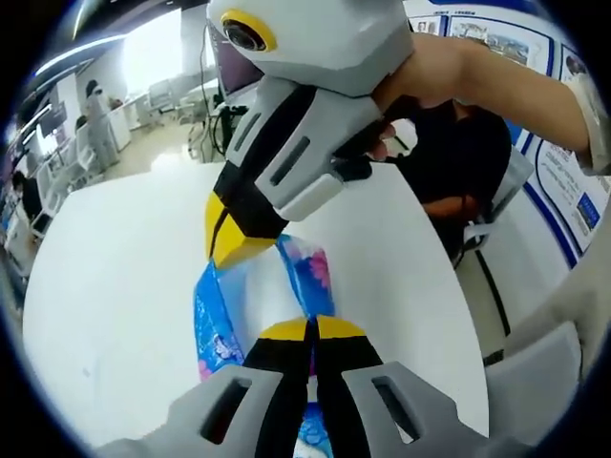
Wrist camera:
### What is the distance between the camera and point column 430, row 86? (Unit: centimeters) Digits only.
7.2

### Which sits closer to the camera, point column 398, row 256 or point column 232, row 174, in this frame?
point column 232, row 174

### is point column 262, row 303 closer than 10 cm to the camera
No.

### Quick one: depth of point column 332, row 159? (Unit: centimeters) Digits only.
8.0

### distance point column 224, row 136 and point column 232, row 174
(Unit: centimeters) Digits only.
60.9

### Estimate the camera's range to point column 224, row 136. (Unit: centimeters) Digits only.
58.7

